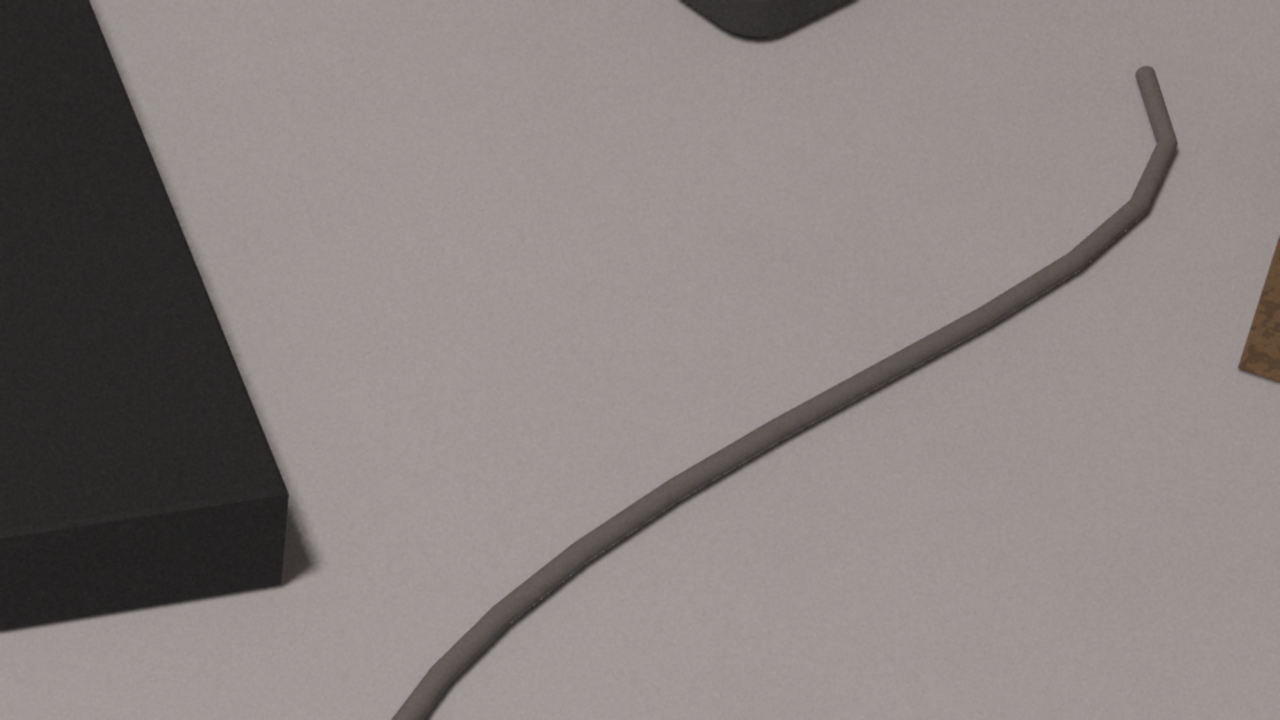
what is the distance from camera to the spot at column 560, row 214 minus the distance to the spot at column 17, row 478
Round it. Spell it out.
Nine centimetres
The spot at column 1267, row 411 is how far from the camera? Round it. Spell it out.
Sixty centimetres
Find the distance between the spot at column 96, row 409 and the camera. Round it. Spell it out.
Fifty-four centimetres
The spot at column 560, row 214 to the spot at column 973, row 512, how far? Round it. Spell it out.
Nine centimetres
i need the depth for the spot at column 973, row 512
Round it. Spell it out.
Fifty-seven centimetres
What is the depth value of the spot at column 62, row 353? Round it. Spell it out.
Fifty-four centimetres
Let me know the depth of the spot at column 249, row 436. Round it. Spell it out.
Fifty-four centimetres
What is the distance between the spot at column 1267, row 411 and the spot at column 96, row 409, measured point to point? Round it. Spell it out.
Twenty centimetres
